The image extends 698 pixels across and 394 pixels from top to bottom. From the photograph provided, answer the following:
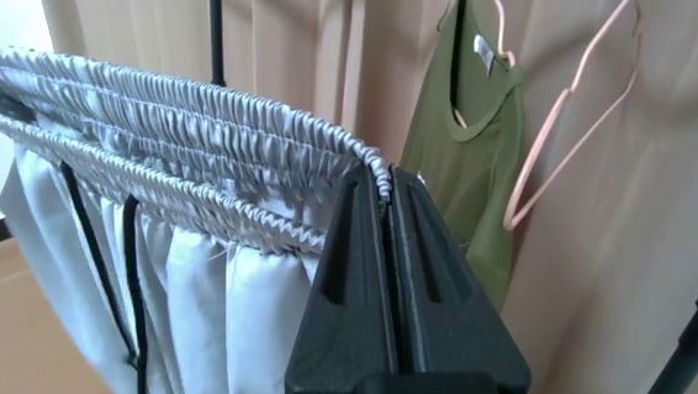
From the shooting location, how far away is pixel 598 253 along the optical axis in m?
0.56

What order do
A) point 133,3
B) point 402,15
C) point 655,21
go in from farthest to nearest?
point 133,3, point 402,15, point 655,21

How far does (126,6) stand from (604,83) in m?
0.97

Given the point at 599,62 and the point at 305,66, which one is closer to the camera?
the point at 599,62

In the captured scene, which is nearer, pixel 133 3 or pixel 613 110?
pixel 613 110

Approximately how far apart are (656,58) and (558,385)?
54.0 cm

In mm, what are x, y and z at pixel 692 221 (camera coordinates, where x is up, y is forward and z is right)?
(-31, 487, 430)

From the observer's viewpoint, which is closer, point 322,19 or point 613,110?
point 613,110

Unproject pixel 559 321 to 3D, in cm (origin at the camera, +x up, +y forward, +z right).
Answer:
(-20.0, 63.4, 34.0)

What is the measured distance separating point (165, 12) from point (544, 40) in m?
0.75

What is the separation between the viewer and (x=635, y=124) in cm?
48.1

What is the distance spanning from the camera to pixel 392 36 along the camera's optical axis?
0.62m

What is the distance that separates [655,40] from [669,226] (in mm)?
233

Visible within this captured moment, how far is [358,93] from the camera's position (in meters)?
0.70

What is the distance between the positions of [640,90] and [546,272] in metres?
0.29

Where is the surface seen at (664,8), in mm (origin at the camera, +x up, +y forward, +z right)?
(208, 428, 347)

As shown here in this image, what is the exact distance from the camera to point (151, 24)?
0.88 meters

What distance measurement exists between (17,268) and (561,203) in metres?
1.67

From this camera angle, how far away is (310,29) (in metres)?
0.69

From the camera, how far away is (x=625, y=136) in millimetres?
492

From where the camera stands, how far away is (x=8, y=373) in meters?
1.03

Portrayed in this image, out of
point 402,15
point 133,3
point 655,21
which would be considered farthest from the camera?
point 133,3

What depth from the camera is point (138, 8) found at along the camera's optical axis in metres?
0.87
